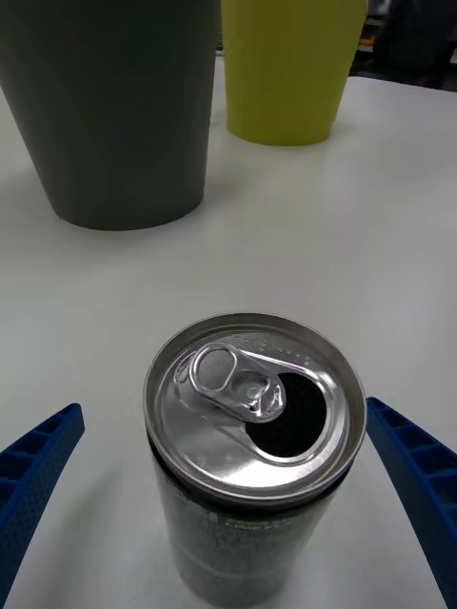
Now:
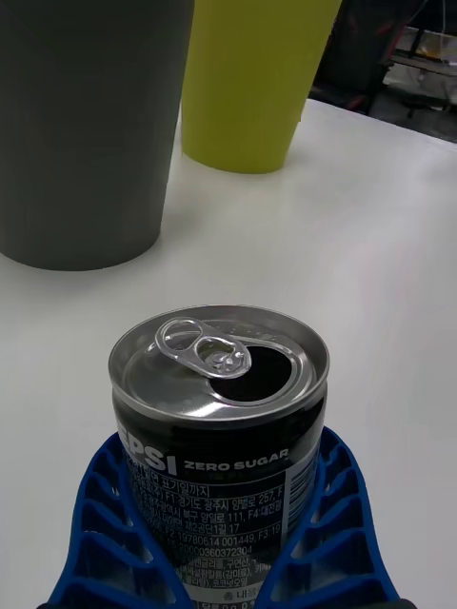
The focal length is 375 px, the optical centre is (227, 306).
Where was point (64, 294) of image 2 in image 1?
[110, 249]
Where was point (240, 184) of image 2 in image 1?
[282, 155]
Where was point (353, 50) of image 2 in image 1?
[416, 29]
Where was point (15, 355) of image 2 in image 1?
[65, 295]
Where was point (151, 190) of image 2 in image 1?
[188, 151]
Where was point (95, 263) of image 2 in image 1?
[139, 222]
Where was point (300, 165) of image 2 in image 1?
[346, 136]
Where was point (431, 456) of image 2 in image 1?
out of view
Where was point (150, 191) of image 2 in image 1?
[187, 152]
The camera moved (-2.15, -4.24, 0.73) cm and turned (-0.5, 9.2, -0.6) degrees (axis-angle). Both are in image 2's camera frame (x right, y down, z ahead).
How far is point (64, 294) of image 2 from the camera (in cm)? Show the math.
Match in image 1: (110, 249)
Lens distortion: small
With the camera's turn undone = (110, 249) rotated by (0.5, -9.2, 0.6) degrees = (40, 240)
Shift in y = 240 − 294 = -54 px
Pixels from centre = 240 − 306 = -66 px
Depth = (focal length × move down − pixels from centre × move ahead) / shift = (375 × (-4.24) − (-66) × 0.73) / (-54) = (-1590 − (-48.18)) / (-54) = -1541.82 / (-54) = 28.6 cm
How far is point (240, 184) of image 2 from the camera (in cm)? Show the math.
Match in image 1: (282, 155)
Lens distortion: small
With the camera's turn undone = (282, 155) rotated by (0.5, -9.2, 0.6) degrees = (223, 153)
Shift in y = 153 − 184 = -31 px
Pixels from centre = 153 − 306 = -153 px
Depth = (focal length × move down − pixels from centre × move ahead) / shift = (375 × (-4.24) − (-153) × 0.73) / (-31) = (-1590 − (-111.69)) / (-31) = -1478.31 / (-31) = 47.7 cm
